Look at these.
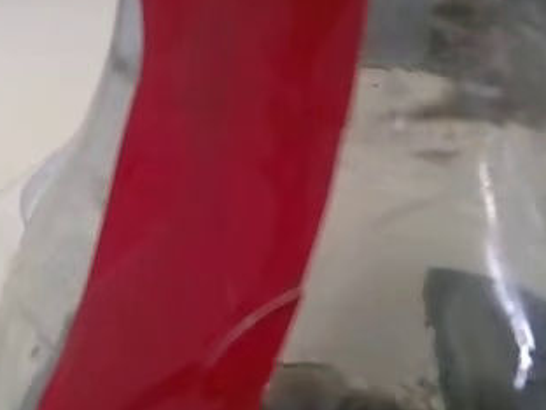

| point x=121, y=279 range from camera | 12cm |
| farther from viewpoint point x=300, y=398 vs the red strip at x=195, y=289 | The red strip at x=195, y=289 |
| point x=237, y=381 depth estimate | 9cm |
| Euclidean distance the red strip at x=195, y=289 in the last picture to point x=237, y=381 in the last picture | 3cm |
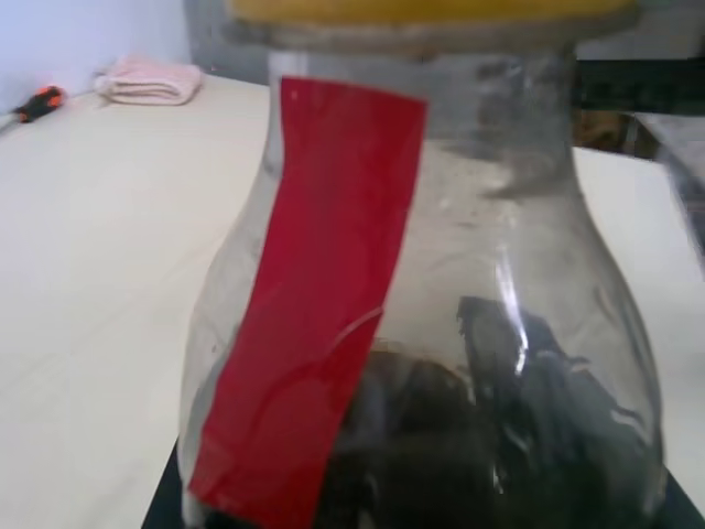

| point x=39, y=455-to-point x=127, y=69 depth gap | 40cm |
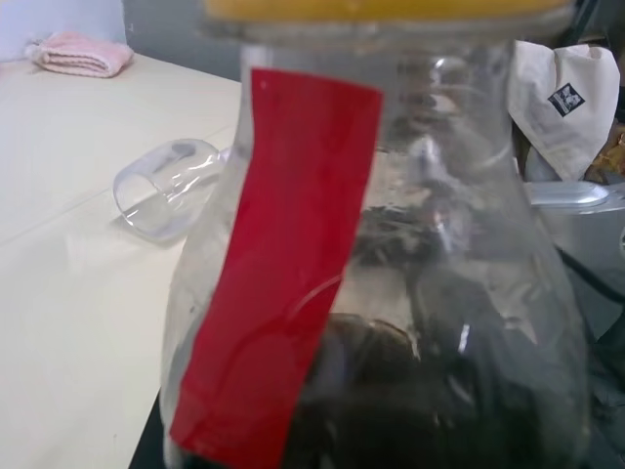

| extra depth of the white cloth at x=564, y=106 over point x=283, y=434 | 78cm |
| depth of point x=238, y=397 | 7cm |
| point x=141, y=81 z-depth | 61cm |
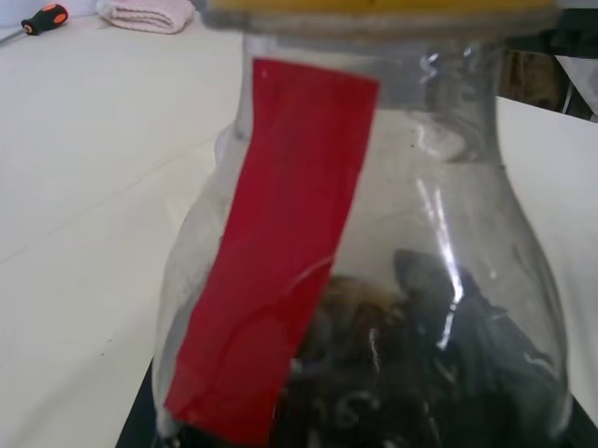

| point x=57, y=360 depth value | 17cm |
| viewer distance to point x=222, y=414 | 7cm |
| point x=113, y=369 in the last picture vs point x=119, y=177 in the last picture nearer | Point x=113, y=369 in the last picture |
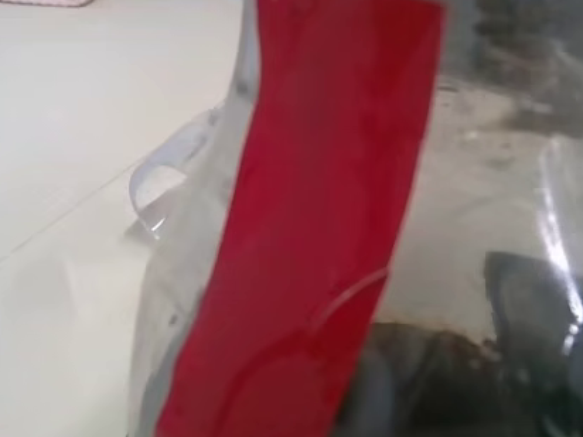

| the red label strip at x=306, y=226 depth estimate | 10cm |
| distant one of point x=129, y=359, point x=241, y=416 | Point x=129, y=359 |
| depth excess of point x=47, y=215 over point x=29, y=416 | 10cm |
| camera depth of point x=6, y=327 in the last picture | 27cm |
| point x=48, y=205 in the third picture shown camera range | 32cm |
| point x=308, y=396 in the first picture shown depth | 9cm |
